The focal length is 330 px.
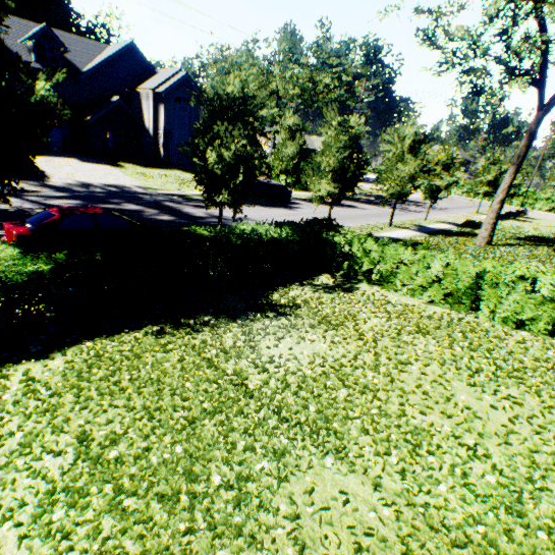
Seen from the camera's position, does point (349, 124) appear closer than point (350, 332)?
No

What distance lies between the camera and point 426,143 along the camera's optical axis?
20919mm

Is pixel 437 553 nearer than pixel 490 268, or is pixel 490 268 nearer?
pixel 437 553

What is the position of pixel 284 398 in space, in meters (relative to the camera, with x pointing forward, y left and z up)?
(5.09, -0.10, -1.87)

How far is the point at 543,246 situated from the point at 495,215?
3957mm

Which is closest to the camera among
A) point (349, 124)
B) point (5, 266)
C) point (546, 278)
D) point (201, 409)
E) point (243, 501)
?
point (243, 501)

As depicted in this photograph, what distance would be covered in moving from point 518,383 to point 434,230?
2131cm

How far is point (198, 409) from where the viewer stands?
4.64m

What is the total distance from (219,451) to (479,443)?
342 centimetres

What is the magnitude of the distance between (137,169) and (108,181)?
6903 mm

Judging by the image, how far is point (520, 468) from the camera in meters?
4.15

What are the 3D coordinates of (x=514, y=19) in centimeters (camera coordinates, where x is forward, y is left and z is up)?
(1602, -1147, 1253)

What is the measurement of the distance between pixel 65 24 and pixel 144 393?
74797 millimetres

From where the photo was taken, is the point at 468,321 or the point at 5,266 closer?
the point at 5,266

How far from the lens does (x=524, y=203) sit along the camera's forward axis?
63.1m

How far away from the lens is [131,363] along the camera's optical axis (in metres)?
5.86

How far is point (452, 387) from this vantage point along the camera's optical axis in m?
5.79

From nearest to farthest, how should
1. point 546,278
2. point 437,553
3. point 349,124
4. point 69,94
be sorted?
point 437,553, point 546,278, point 349,124, point 69,94

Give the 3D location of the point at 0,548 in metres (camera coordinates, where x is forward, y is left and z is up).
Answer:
(2.91, 2.52, -2.45)

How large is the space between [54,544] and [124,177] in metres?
27.4

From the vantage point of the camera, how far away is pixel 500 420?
5.05 metres

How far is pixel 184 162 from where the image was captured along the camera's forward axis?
113 ft

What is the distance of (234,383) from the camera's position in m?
5.34
